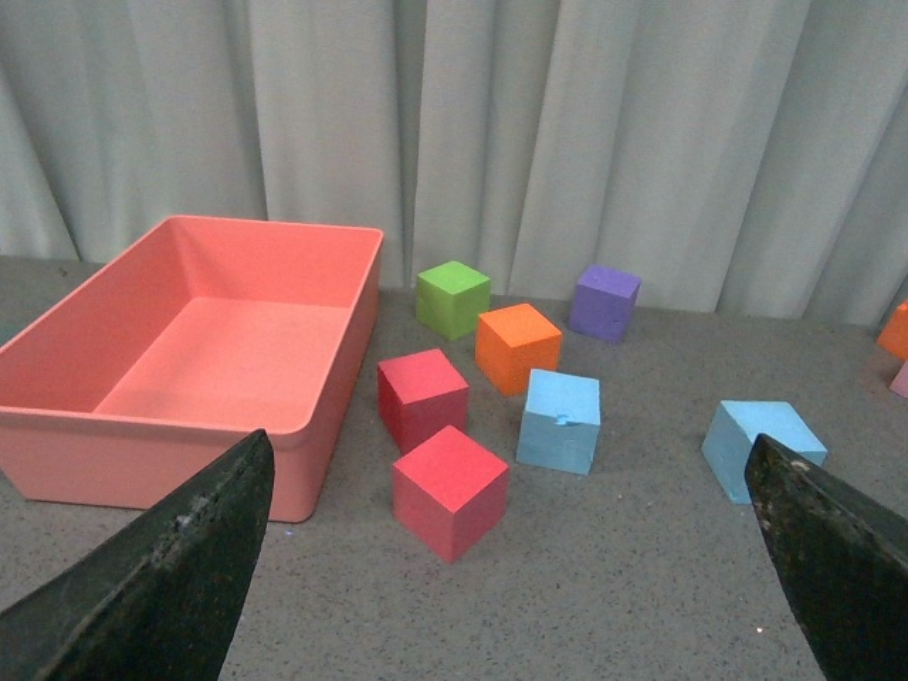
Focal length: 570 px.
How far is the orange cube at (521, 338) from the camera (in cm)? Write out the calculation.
Physical size ≈ 8.5 cm
Endpoints: (480, 368), (548, 319)
Apparent size = √((548 − 480)² + (368 − 319)²) = 84 px
Distance = focal length × physical size ÷ apparent size = 570 × 8.5 ÷ 84 = 57.7 cm
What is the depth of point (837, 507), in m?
0.08
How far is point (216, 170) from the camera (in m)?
0.67
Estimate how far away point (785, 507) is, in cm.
8.8
